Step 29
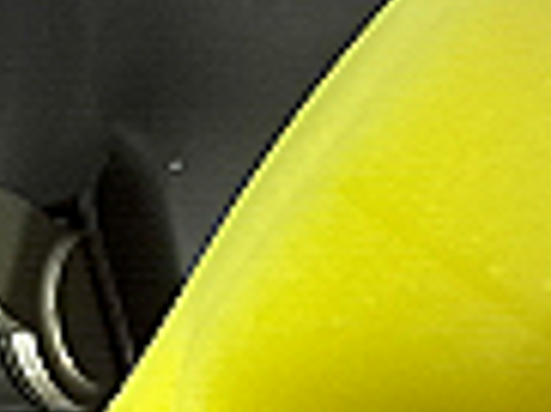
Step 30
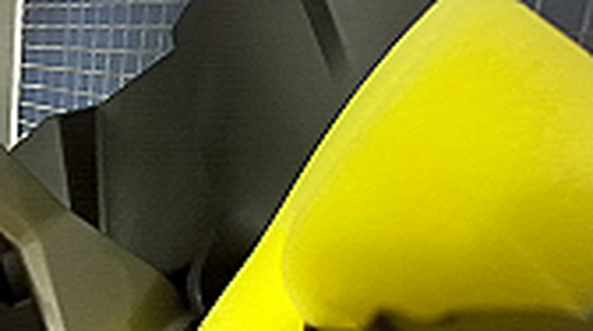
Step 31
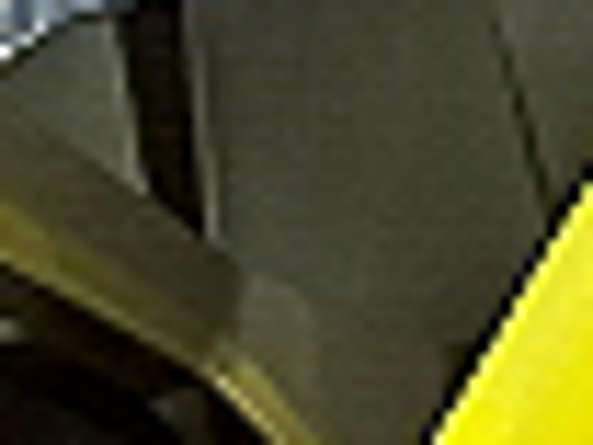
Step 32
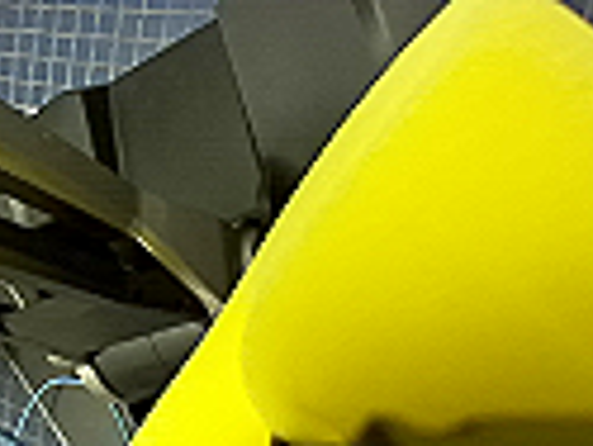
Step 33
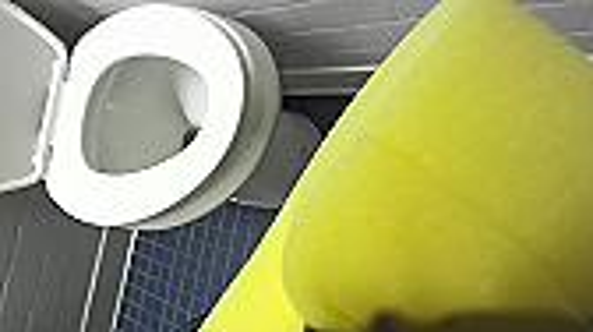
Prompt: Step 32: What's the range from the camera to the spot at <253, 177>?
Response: 431 millimetres

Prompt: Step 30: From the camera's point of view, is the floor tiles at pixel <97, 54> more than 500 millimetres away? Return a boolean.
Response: True

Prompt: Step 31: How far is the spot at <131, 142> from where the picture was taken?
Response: 511 millimetres

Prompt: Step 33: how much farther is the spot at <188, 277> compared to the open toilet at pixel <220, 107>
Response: 577 millimetres

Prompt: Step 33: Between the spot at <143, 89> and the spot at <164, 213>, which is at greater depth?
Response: The spot at <143, 89>

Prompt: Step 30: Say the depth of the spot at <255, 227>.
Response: 231 millimetres

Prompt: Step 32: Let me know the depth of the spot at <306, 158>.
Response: 384 millimetres

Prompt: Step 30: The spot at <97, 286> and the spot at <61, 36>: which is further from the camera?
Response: The spot at <61, 36>

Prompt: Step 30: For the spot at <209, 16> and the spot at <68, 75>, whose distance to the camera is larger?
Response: The spot at <68, 75>

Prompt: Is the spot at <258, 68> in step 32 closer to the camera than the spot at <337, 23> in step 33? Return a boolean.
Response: True

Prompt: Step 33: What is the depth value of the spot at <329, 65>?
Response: 677 millimetres

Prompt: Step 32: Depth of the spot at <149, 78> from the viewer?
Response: 505 millimetres

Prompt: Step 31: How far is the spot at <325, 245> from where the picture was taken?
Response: 468 millimetres

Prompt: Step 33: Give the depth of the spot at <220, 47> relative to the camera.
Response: 412 millimetres

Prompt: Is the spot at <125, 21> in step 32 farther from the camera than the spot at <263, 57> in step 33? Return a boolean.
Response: True

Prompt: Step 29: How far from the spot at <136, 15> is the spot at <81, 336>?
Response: 220 millimetres

